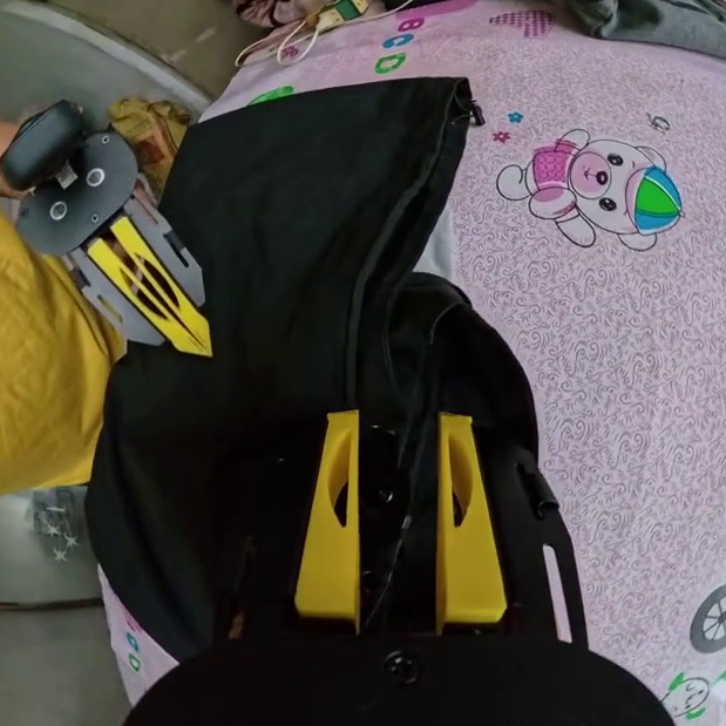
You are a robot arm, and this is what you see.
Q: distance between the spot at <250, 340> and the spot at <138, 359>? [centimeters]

roughly 22.8 centimeters

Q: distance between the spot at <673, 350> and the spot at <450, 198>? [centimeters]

roughly 23.7 centimeters

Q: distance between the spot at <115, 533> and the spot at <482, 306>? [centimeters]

roughly 59.5 centimeters

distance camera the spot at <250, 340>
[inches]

12.4 inches from the camera.

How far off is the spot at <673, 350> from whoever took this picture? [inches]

It's roughly 7.1 inches from the lens.

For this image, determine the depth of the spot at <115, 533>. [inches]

Approximately 15.4 inches.

